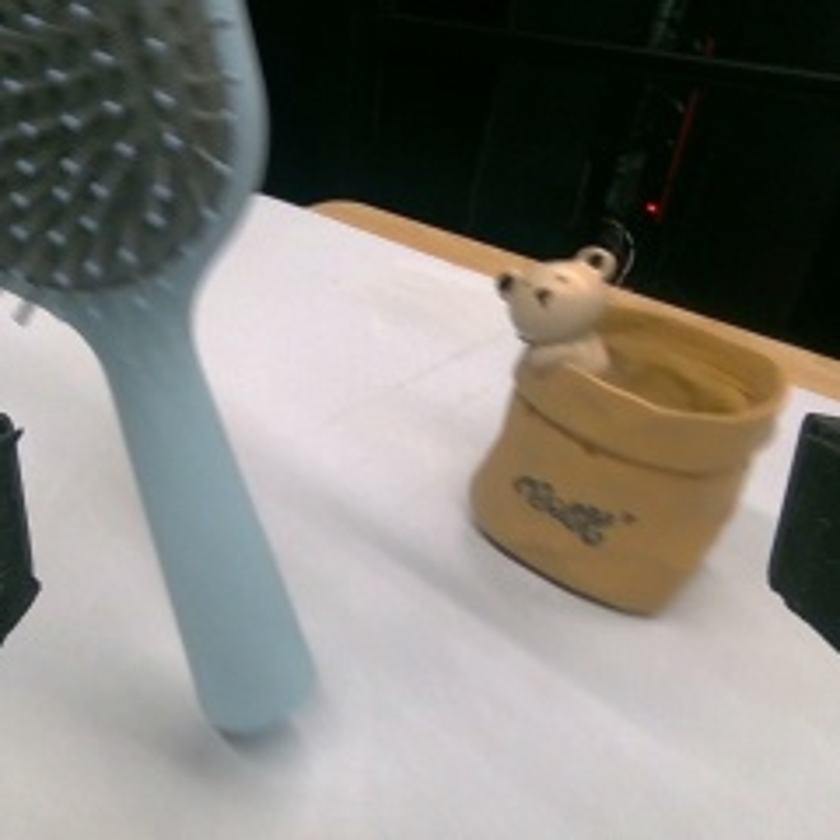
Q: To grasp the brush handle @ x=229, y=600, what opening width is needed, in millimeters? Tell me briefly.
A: The estimated width of the brush handle @ x=229, y=600 is 24 mm.
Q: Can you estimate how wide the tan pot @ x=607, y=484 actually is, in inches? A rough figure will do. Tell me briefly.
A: In reality, the tan pot @ x=607, y=484 is 3 in wide.
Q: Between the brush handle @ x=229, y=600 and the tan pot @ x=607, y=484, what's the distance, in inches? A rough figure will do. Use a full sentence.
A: Measured point to point, the brush handle @ x=229, y=600 and the tan pot @ x=607, y=484 are 5 in apart.
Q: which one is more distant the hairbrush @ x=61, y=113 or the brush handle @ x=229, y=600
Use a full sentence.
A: In this photo, of the hairbrush @ x=61, y=113 and the brush handle @ x=229, y=600, the more distant one is the brush handle.
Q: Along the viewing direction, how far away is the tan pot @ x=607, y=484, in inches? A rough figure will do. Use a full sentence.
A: Seen from the camera, the tan pot @ x=607, y=484 lies at a depth of 9 in.
